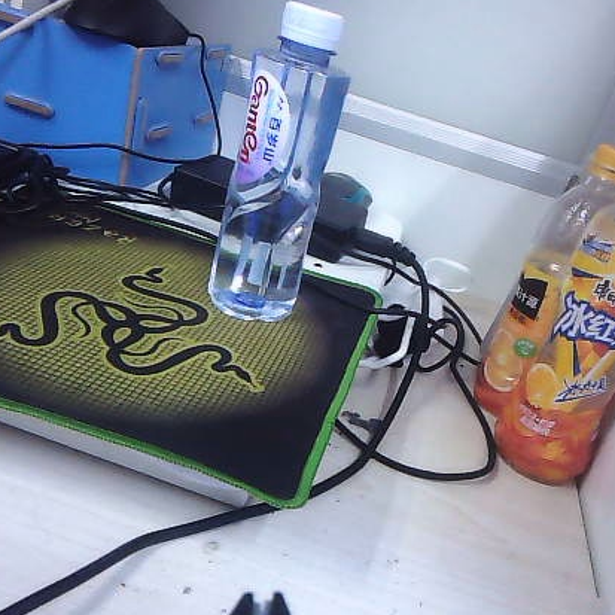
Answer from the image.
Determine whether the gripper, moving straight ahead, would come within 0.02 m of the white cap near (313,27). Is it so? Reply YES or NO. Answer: NO.
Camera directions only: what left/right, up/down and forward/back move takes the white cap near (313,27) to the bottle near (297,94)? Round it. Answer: 0.01 m left, 0.03 m down, 0.00 m forward.
